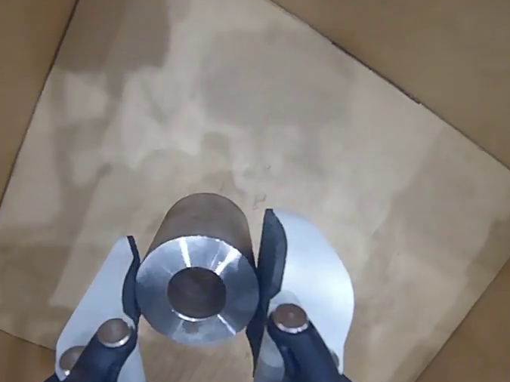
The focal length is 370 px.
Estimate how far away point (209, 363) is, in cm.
23.4
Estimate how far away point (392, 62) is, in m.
0.171
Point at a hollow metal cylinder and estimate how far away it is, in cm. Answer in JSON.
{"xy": [198, 291], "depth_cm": 10.2}
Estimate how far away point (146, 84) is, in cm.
18.6
